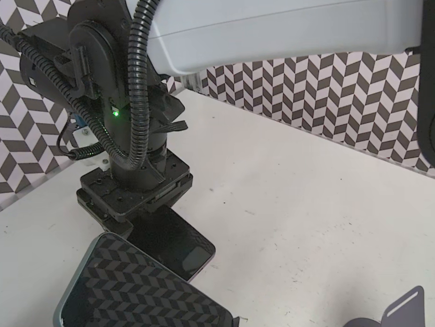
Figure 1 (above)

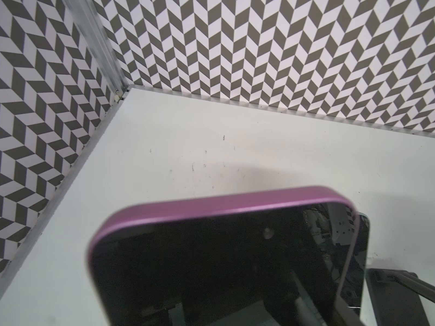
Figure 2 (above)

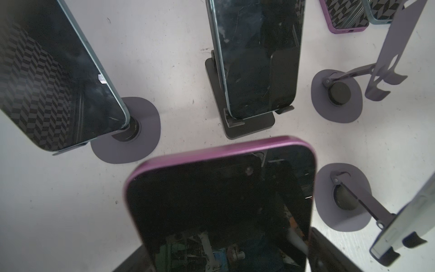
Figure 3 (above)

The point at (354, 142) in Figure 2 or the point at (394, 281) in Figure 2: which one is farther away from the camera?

Of the point at (354, 142) in Figure 2 and the point at (394, 281) in Figure 2, the one farther from the camera is the point at (354, 142) in Figure 2.

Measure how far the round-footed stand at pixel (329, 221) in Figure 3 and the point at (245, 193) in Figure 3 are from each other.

distance from the round-footed stand at pixel (329, 221) in Figure 3 to the point at (245, 193) in Figure 3 is roughly 188 mm

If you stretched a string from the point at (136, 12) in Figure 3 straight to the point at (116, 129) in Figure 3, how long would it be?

The estimated distance from the point at (116, 129) in Figure 3 to the point at (136, 12) in Figure 3 is 210 mm.

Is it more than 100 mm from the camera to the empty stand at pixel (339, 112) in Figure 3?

Yes.

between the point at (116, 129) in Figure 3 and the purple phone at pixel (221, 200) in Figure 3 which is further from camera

Seen from the camera, of the point at (116, 129) in Figure 3 and the purple phone at pixel (221, 200) in Figure 3 the further one is the point at (116, 129) in Figure 3.

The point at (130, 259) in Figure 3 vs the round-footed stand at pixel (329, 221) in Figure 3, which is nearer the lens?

Weighing the point at (130, 259) in Figure 3 against the round-footed stand at pixel (329, 221) in Figure 3 for camera distance, the nearer is the point at (130, 259) in Figure 3.

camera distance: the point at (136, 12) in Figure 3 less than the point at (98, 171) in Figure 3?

No.

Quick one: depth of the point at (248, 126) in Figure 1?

The picture puts the point at (248, 126) in Figure 1 at a depth of 635 mm.

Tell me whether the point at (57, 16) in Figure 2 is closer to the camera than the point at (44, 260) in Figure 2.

No.

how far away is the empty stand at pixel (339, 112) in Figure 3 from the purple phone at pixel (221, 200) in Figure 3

The distance from the purple phone at pixel (221, 200) in Figure 3 to the empty stand at pixel (339, 112) in Figure 3 is 243 mm.

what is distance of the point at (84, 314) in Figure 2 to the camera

The scene depth at the point at (84, 314) in Figure 2 is 235 mm.

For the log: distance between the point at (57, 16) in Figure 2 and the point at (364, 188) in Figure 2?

Taking depth into account, the point at (57, 16) in Figure 2 and the point at (364, 188) in Figure 2 are 623 mm apart.

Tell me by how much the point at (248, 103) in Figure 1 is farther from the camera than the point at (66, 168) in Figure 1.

Seen from the camera, the point at (248, 103) in Figure 1 lies further off than the point at (66, 168) in Figure 1 by about 171 mm.

